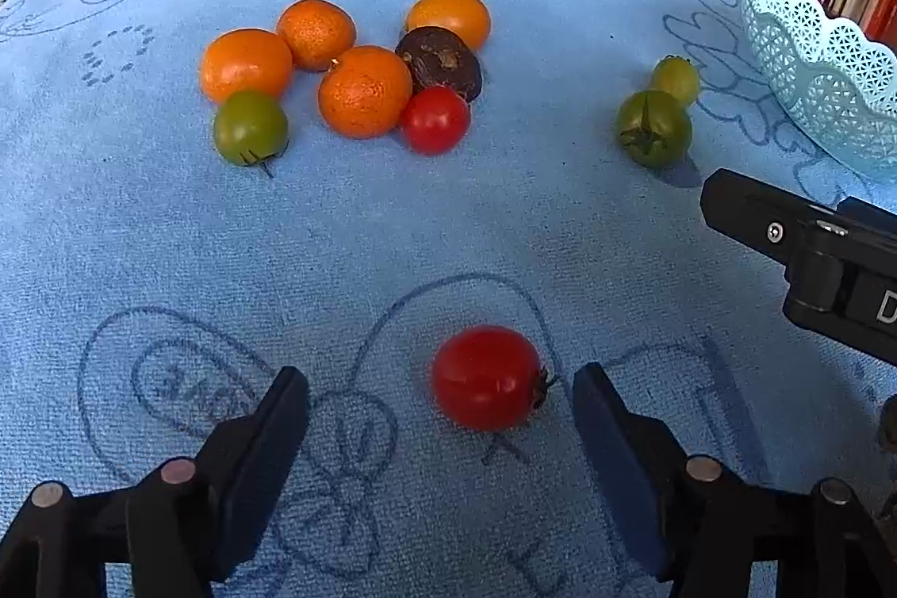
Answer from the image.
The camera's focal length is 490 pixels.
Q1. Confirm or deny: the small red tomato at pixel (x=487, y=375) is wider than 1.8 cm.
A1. Yes

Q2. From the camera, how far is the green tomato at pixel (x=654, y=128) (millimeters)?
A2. 182

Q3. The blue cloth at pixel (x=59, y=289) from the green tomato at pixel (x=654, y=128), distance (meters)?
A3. 0.236

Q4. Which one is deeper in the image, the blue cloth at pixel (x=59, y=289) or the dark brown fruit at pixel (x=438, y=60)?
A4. dark brown fruit

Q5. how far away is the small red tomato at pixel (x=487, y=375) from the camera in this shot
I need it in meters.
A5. 0.117

